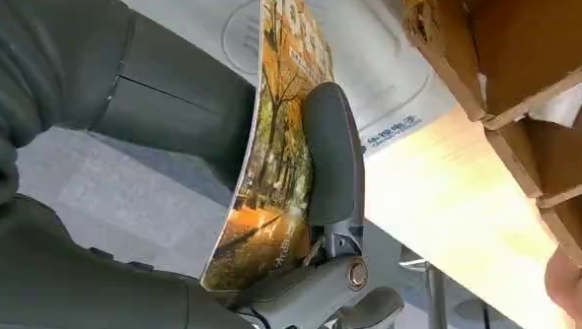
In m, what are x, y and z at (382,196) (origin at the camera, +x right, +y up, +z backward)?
(0.055, -0.020, -0.255)

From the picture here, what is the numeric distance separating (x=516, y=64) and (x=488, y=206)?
167 mm

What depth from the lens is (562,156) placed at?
10.6 centimetres

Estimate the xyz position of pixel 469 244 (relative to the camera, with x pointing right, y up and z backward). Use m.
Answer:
(0.122, -0.055, -0.282)

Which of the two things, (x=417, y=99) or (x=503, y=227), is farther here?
(x=503, y=227)

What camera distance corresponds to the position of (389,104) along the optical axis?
0.171m

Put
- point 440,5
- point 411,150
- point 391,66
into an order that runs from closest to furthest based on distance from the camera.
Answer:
point 440,5 < point 391,66 < point 411,150

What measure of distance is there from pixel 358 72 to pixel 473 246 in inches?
7.16

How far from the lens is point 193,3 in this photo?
0.151 metres

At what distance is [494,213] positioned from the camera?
254 millimetres

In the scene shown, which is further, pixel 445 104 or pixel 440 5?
pixel 445 104

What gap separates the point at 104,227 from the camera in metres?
1.993

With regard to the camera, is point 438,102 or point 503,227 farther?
point 503,227

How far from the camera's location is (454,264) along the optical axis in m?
0.302

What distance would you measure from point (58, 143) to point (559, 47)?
168.8 cm

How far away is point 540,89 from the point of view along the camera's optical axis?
9.4 cm

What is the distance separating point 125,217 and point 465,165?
188.7 cm

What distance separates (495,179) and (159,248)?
2.076m

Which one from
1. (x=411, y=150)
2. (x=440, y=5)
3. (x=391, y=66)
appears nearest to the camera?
(x=440, y=5)

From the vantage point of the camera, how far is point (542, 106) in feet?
0.357

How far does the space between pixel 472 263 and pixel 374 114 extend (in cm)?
18.1

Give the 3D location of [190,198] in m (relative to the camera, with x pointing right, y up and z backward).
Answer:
(-0.401, -0.140, -1.741)

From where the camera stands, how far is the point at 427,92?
0.167 metres
